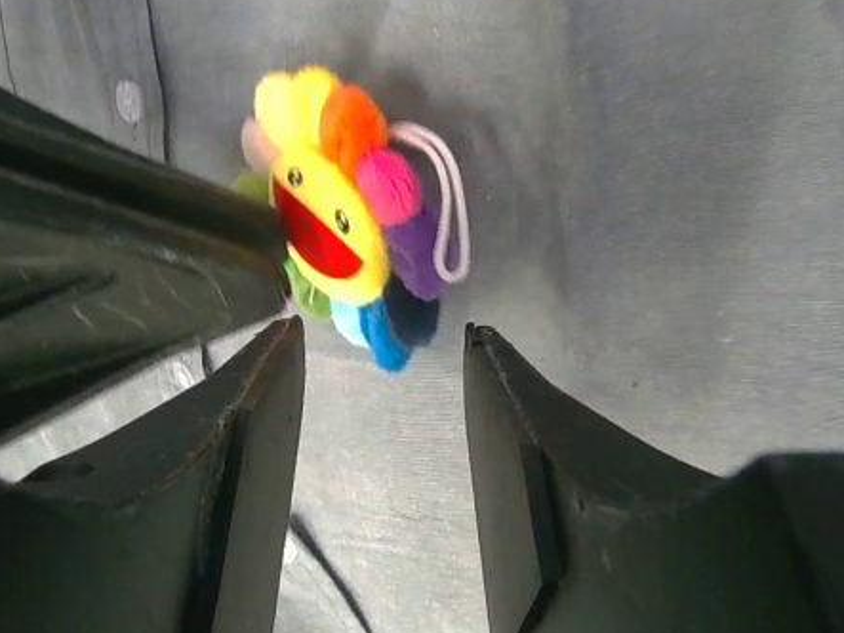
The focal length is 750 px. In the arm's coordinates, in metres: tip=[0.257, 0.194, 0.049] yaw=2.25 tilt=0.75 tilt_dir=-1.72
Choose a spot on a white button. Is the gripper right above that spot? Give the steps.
White button: at (126, 90)
Going straight down, the gripper lands at: (424, 306)
Gap right in the image ≈ -0.102 m
Gap up in the image ≈ 0.037 m
Image right, in the arm's axes = (cos(yaw), sin(yaw)) = (cos(2.25), sin(2.25)) = (-0.628, 0.778)
Image up, in the arm's axes = (-sin(yaw), cos(yaw)) = (-0.778, -0.628)
Move = gap right × image right + gap up × image up = -0.102 × (-0.628, 0.778) + 0.037 × (-0.778, -0.628) = (0.035, -0.103) m
Target = tip + move = (0.257, 0.194) + (0.035, -0.103) = (0.292, 0.091) m
Distance to move = √(0.035² + (-0.103)²) = 0.109 m
Lined up (within 0.02 m)? 0.109 ≥ 0.02, so no
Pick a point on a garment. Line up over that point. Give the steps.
Garment: at (692, 20)
Going straight down, the gripper lands at: (424, 306)
Gap right in the image ≈ 0.046 m
Gap up in the image ≈ 0.062 m
Image right, in the arm's axes = (cos(yaw), sin(yaw)) = (cos(2.25), sin(2.25)) = (-0.628, 0.778)
Image up, in the arm's axes = (-sin(yaw), cos(yaw)) = (-0.778, -0.628)
Move = gap right × image right + gap up × image up = 0.046 × (-0.628, 0.778) + 0.062 × (-0.778, -0.628) = (-0.077, -0.003) m
Target = tip + move = (0.257, 0.194) + (-0.077, -0.003) = (0.180, 0.191) m
Distance to move = √((-0.077)² + (-0.003)²) = 0.077 m
Lined up already (within 0.02 m)? 0.077 ≥ 0.02, so no
